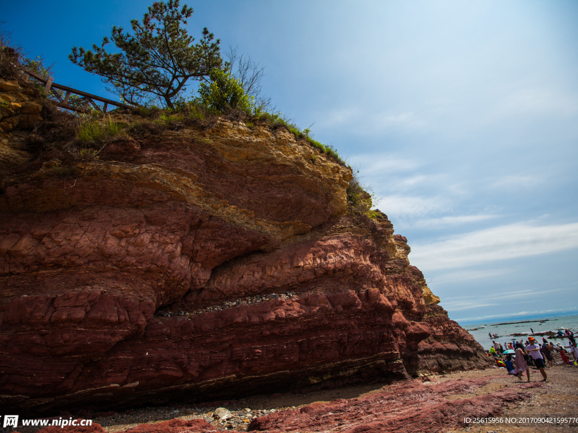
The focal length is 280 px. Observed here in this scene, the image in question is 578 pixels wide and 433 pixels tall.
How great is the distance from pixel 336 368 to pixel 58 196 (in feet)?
34.3

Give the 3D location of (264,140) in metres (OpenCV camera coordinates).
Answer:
(-0.93, -2.83, 10.36)

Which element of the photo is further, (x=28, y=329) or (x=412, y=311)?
(x=412, y=311)

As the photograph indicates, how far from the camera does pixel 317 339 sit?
950 cm

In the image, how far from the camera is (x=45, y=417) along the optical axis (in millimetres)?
6453

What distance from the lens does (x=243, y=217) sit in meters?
10.2

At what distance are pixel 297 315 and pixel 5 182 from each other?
30.5 ft

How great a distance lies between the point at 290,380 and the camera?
31.0ft

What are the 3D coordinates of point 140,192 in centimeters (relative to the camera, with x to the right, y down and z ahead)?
(-451, -73, 837)

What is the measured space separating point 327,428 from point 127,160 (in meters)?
9.00

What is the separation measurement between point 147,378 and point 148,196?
507 cm

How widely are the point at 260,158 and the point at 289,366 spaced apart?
7219 mm

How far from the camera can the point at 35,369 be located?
626cm

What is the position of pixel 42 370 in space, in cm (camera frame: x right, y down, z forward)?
(-569, 356, 632)

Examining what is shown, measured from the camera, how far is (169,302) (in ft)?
29.0

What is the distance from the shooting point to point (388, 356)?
1080cm

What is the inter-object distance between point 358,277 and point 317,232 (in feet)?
8.02

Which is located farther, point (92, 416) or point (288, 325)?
point (288, 325)

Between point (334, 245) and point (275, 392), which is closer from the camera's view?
point (275, 392)

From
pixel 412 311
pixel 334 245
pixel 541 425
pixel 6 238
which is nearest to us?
pixel 541 425

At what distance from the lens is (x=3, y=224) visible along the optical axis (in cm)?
742

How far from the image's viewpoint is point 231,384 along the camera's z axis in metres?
8.52

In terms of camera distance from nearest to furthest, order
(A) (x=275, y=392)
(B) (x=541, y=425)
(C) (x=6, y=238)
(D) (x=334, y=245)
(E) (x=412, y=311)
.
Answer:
1. (B) (x=541, y=425)
2. (C) (x=6, y=238)
3. (A) (x=275, y=392)
4. (D) (x=334, y=245)
5. (E) (x=412, y=311)
